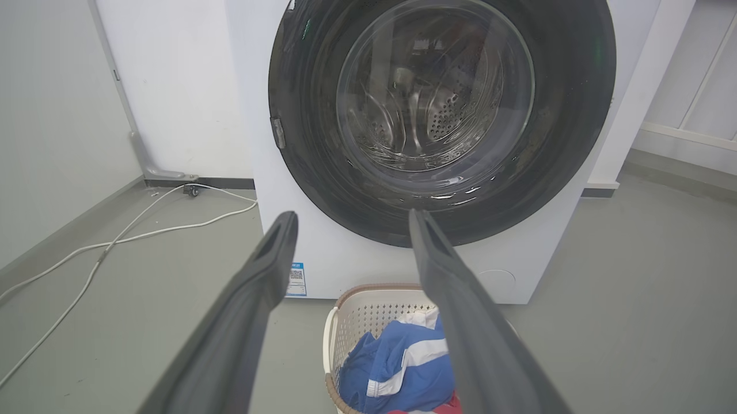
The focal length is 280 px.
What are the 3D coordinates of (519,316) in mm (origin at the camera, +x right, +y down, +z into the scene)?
(376, 289, 678)

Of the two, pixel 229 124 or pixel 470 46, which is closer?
pixel 470 46

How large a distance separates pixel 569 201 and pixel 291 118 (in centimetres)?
52.1

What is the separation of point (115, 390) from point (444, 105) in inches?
32.00

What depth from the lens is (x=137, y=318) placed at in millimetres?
650

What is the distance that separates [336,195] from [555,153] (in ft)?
1.17

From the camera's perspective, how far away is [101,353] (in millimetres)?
572

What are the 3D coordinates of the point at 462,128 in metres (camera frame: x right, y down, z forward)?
(0.174, -0.127, 0.506)

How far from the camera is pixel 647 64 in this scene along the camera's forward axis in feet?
3.01

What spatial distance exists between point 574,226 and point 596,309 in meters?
0.40

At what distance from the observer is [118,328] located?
0.63 m

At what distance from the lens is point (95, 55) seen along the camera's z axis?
87.6 centimetres

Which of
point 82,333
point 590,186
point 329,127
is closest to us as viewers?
point 329,127

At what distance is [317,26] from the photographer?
367 millimetres

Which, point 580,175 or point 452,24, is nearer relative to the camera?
point 452,24

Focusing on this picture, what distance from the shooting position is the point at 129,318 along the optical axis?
649 millimetres

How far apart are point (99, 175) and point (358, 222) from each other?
99.1 cm

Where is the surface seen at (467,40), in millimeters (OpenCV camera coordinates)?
(152, -237, 415)

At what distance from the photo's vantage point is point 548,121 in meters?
0.42

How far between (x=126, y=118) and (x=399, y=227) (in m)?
1.14

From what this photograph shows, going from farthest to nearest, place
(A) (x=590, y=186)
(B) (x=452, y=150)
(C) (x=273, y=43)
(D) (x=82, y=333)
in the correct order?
(A) (x=590, y=186) > (D) (x=82, y=333) > (B) (x=452, y=150) > (C) (x=273, y=43)

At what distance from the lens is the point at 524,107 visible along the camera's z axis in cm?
44.4

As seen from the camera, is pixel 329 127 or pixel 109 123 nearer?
pixel 329 127
